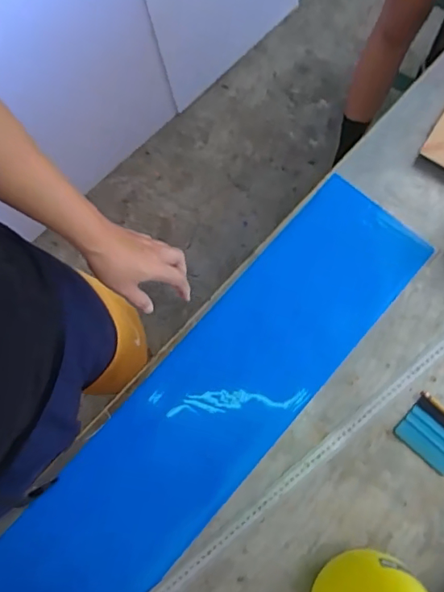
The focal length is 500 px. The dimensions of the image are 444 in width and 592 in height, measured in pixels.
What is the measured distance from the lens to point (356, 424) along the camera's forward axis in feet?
2.231

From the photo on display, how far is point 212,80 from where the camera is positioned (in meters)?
1.763

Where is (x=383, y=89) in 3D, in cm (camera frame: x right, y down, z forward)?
(43.8, -53.0, 143.3)

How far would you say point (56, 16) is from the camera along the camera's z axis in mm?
1410

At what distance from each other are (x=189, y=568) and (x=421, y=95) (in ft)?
2.682

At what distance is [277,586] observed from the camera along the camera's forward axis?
599 mm

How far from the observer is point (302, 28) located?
6.059 ft

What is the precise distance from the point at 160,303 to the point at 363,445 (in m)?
0.927

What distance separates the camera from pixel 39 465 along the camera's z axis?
569 millimetres

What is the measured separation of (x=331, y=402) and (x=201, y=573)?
0.294 meters

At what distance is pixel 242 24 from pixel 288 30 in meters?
0.185

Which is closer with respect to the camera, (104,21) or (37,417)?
(37,417)

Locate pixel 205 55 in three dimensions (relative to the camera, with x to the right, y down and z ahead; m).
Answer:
(-0.045, -0.715, 1.717)

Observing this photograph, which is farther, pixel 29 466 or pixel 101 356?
pixel 101 356

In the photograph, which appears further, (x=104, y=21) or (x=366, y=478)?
(x=104, y=21)

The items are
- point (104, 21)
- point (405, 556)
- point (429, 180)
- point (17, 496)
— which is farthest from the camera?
point (104, 21)

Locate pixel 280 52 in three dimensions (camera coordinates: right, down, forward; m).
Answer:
(0.202, -0.781, 1.836)

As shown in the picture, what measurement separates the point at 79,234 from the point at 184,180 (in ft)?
3.796

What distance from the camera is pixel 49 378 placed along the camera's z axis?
22.32 inches

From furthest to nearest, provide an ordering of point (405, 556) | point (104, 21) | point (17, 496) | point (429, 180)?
point (104, 21) → point (429, 180) → point (405, 556) → point (17, 496)

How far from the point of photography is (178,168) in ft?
5.526

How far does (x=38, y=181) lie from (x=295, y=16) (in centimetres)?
163.1

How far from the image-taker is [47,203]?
1.679 feet
